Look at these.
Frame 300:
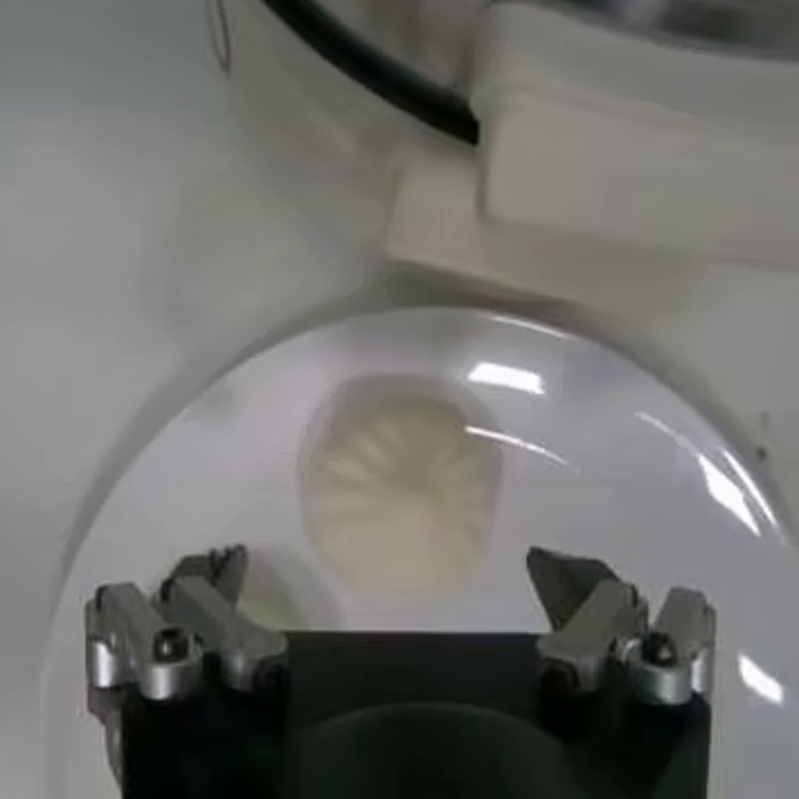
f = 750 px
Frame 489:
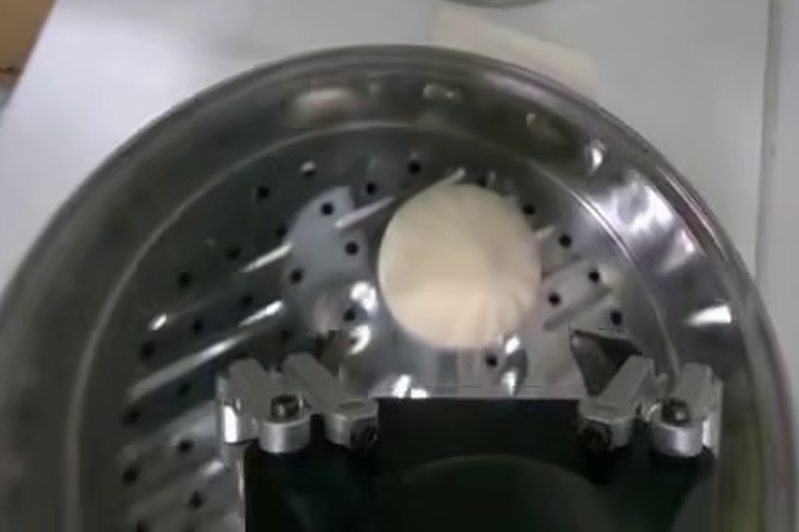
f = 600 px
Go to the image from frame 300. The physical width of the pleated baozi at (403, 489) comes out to 8.5 cm.
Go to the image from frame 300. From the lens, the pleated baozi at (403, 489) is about 32.2 cm away.
